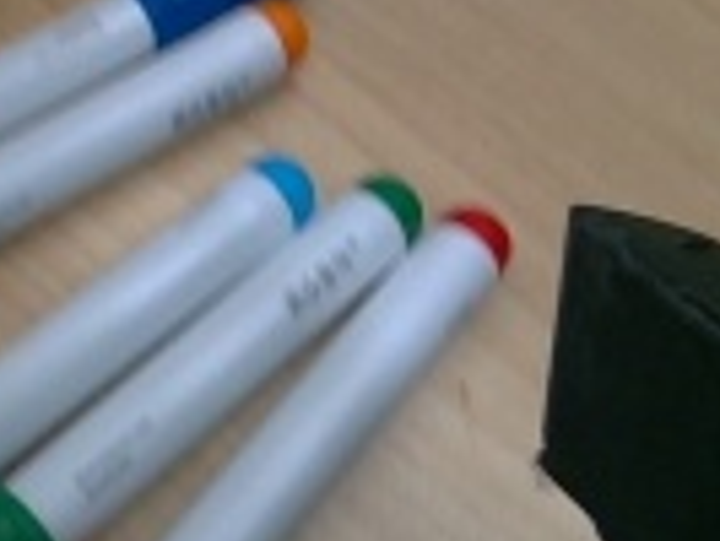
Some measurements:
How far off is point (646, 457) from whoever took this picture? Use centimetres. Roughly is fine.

9 centimetres.

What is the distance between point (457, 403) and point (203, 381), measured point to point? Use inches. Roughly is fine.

2 inches.

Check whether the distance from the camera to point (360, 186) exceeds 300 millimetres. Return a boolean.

False

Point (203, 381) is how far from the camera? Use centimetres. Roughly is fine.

18 centimetres.

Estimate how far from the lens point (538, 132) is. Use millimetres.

243 millimetres.

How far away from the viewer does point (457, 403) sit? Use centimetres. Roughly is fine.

21 centimetres.

